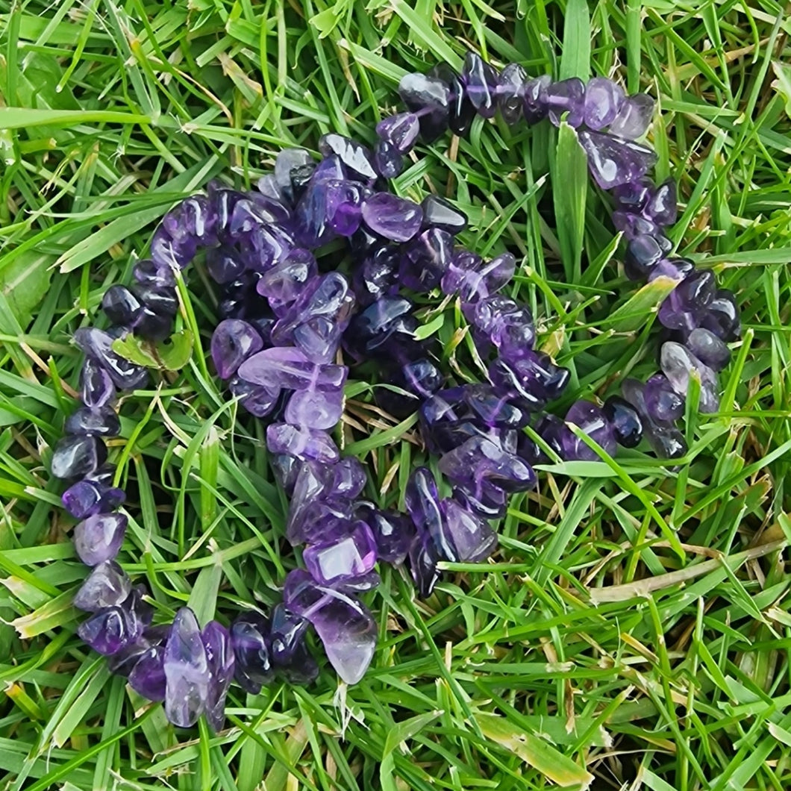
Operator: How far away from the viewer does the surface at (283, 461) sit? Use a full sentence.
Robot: The surface at (283, 461) appears at a camera distance of 0.191 meters.
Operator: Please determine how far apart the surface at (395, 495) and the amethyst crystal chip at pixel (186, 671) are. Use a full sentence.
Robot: The real-world distance between the surface at (395, 495) and the amethyst crystal chip at pixel (186, 671) is approximately 0.039 meters.
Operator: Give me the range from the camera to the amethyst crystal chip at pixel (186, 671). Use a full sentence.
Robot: The amethyst crystal chip at pixel (186, 671) sits 0.184 meters from the camera.
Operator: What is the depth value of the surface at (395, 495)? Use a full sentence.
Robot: The distance from the camera to the surface at (395, 495) is 0.199 meters.
